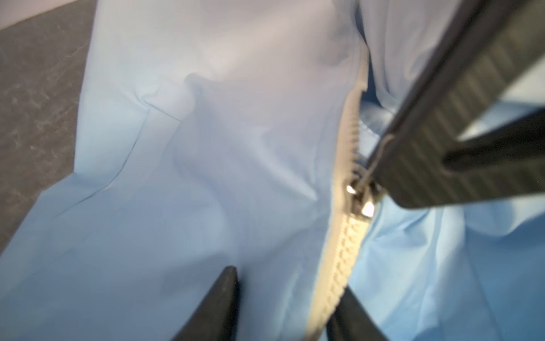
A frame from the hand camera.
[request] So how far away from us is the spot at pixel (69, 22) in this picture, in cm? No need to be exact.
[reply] about 28 centimetres
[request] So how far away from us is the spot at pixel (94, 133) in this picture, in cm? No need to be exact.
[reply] about 17 centimetres
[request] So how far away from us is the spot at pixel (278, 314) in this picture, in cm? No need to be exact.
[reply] about 6 centimetres
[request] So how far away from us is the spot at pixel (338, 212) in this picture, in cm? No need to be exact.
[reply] about 6 centimetres
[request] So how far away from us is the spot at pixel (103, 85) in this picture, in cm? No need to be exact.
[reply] about 16 centimetres
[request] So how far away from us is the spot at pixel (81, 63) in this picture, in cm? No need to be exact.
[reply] about 25 centimetres
